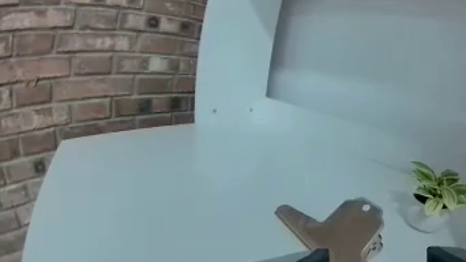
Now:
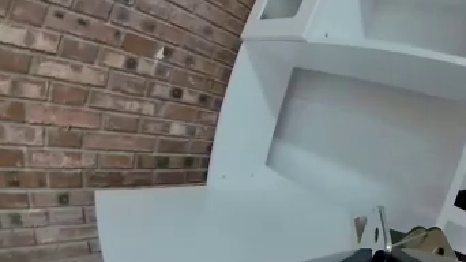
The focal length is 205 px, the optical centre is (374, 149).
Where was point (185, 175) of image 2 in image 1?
[174, 119]
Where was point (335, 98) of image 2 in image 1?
[341, 3]
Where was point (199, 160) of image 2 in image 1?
[188, 100]
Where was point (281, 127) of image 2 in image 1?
[279, 52]
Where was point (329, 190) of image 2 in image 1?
[344, 114]
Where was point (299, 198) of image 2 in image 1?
[307, 124]
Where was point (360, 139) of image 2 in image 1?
[377, 43]
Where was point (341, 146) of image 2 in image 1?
[354, 56]
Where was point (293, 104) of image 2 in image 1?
[292, 25]
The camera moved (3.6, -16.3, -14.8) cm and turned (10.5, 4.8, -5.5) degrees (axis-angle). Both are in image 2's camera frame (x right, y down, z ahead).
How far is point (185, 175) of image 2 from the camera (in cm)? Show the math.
Match in image 1: (174, 119)
Lens distortion: too large to triangulate
Depth ≈ 60.4 cm
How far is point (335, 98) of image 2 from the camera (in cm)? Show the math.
Match in image 1: (341, 3)
Lens distortion: too large to triangulate
Depth ≈ 78.3 cm
